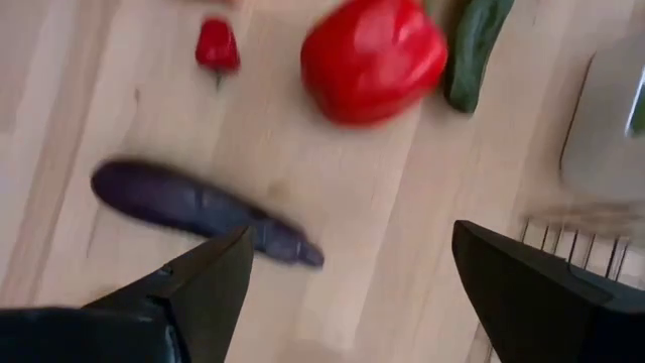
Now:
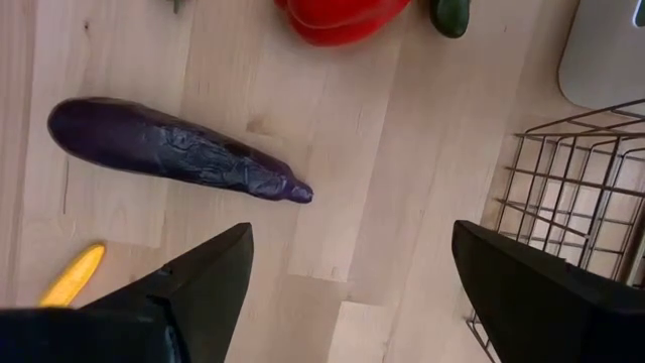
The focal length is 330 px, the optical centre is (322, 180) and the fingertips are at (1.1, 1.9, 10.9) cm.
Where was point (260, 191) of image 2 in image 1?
[276, 253]
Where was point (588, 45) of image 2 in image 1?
[587, 144]
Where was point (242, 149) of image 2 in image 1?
[262, 213]
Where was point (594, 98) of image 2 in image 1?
[596, 190]
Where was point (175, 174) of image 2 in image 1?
[198, 231]
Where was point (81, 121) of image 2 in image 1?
[120, 178]
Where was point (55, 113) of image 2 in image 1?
[99, 168]
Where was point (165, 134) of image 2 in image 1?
[194, 194]
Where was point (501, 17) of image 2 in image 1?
[507, 107]
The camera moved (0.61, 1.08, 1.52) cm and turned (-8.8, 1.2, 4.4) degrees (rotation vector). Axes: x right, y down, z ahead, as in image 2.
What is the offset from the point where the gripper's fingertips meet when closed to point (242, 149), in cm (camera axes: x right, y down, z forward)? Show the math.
In image 1: (262, 213)
Lens distortion: small
Corrected for the turn = (262, 213) rotated by (8.8, -1.2, -4.4) degrees = (256, 167)
Parallax in y = 167 - 149 = 18 px
Pixels from centre = 167 - 180 = -13 px
Depth = (focal length * move down - pixels from centre * move ahead) / parallax = (330 * 1.08 - (-13) * 1.52) / 18 = (356.4 - (-19.76)) / 18 = 376.16 / 18 = 20.9 cm
Right of the camera = (x - centre x) * depth / focal length = (242 - 322) * 20.9 / 330 = -5.1 cm
Down from the camera = (y - centre y) * depth / focal length = (149 - 180) * 20.9 / 330 = -2.0 cm
From the fingertips = (right, down, depth) - fingertips = (-5.1, -2.0, 20.9) - (1.1, 1.9, 10.9) = (-6.2, -3.9, 10.0) cm
Would closing now pinch that exact spot? no
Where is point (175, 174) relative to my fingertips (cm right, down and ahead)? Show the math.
In image 1: (198, 231)
Lens distortion: small
Corrected for the turn = (198, 231) rotated by (8.8, -1.2, -4.4) degrees = (194, 190)
Parallax in x = 194 - 175 = 19 px
Pixels from centre = 194 - 322 = -128 px
Depth = (focal length * move right - pixels from centre * move ahead) / parallax = (330 * 0.61 - (-128) * 1.52) / 19 = (201.3 - (-194.56)) / 19 = 395.86 / 19 = 20.8 cm
Right of the camera = (x - centre x) * depth / focal length = (175 - 322) * 20.8 / 330 = -9.3 cm
Down from the camera = (y - centre y) * depth / focal length = (174 - 180) * 20.8 / 330 = -0.4 cm
From the fingertips = (right, down, depth) - fingertips = (-9.3, -0.4, 20.8) - (1.1, 1.9, 10.9) = (-10.4, -2.3, 9.9) cm
Would closing now pinch that exact spot? no
